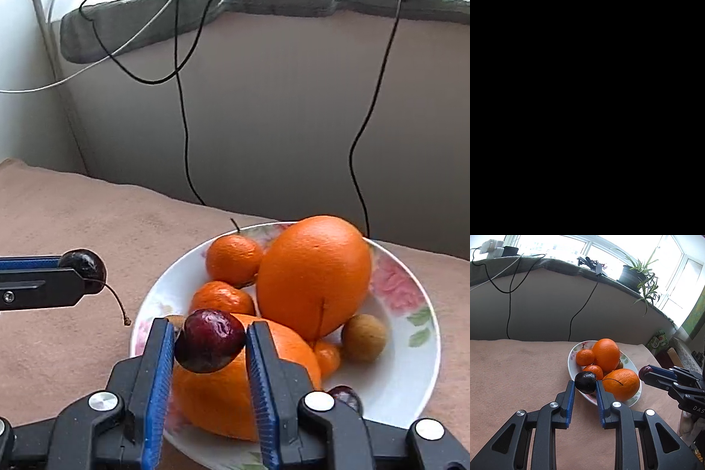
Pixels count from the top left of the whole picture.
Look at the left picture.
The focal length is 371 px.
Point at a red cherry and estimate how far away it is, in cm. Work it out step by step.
Position in the image: (210, 340)
Edges: (200, 373), (221, 310)
Size in pixels = sqrt((221 - 200)^2 + (373 - 310)^2) = 66 px
True size ≈ 2.2 cm
Distance = focal length * true size / size in pixels = 371 * 2.2 / 66 = 12.4 cm
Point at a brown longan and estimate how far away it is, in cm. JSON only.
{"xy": [365, 337], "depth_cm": 18.9}
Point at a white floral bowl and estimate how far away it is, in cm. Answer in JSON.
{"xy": [413, 357], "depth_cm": 17.6}
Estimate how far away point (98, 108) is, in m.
0.559
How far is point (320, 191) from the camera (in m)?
0.434
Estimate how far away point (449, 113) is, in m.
0.299
